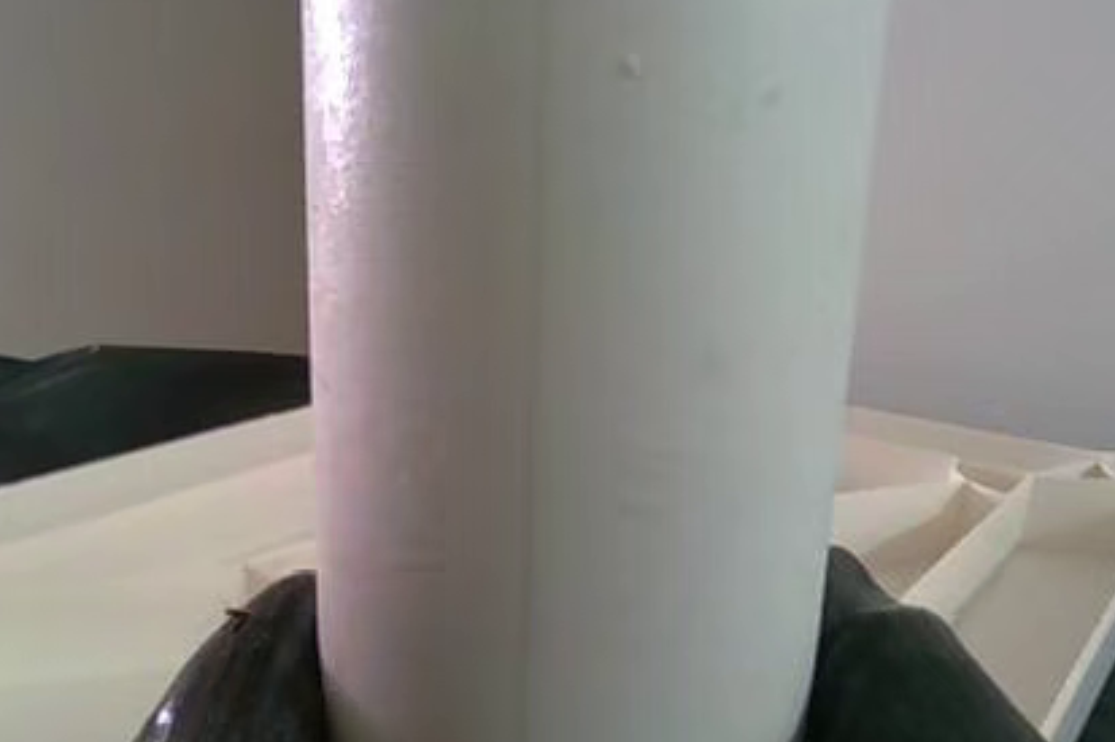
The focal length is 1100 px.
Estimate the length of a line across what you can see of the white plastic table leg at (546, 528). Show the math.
True size ≈ 3.2 cm
Endpoints: (322, 528), (827, 528)
Size in the image = 827 - 322 = 505 px
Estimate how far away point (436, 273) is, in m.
0.062
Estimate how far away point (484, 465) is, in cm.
6.3
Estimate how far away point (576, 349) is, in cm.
6.0
